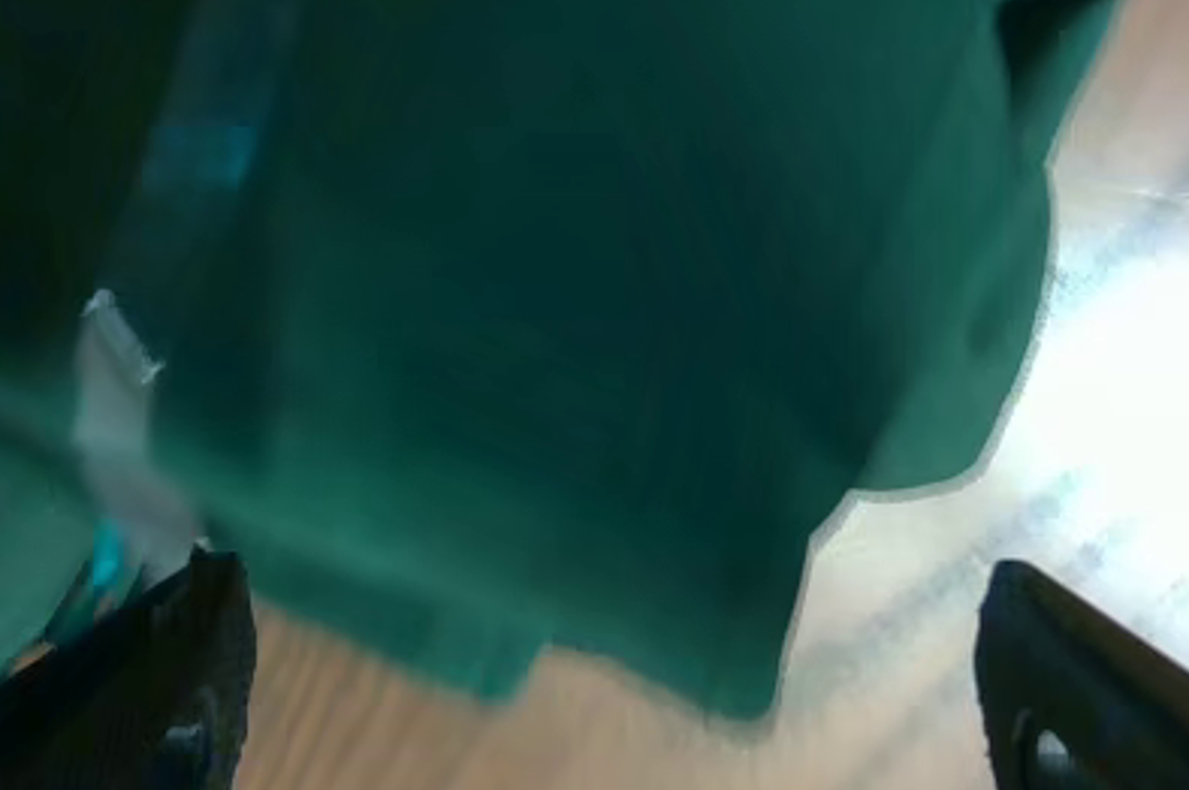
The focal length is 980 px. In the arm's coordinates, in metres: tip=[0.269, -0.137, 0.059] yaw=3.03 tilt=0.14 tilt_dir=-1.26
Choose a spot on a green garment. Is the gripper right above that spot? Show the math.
Green garment: pixel (629, 269)
Where the gripper would land: (627, 507)
Offset right in the image: about -0.001 m
Offset up in the image: about 0.028 m
Image right, in the arm's axes = (cos(yaw), sin(yaw)) = (cos(3.03), sin(3.03)) = (-0.994, 0.111)
Image up, in the arm's axes = (-sin(yaw), cos(yaw)) = (-0.111, -0.994)
Move = offset right * image right + offset up * image up = -0.001 * (-0.994, 0.111) + 0.028 * (-0.111, -0.994) = (-0.002, -0.028) m
Target = tip + move = (0.269, -0.137) + (-0.002, -0.028) = (0.267, -0.165) m
Length of the move = sqrt((-0.002)^2 + (-0.028)^2) = 0.028 m
Lined up (within 0.02 m)? 0.028 >= 0.02, so no
